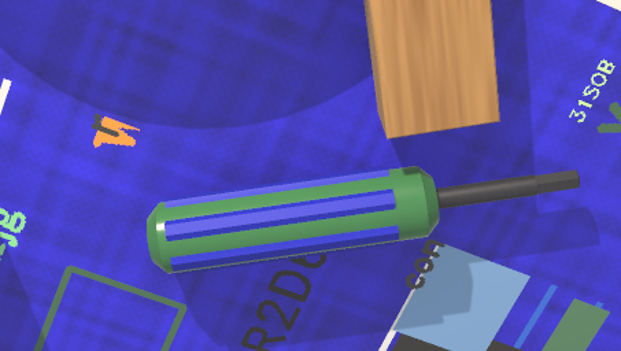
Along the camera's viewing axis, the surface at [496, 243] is 23 cm out.
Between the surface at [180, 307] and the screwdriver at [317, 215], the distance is 5 cm.
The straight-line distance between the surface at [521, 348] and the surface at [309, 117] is 9 cm.
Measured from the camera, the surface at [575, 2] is 21 cm away.
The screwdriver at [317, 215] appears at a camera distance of 21 cm.
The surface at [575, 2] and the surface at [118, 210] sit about 12 cm from each other.
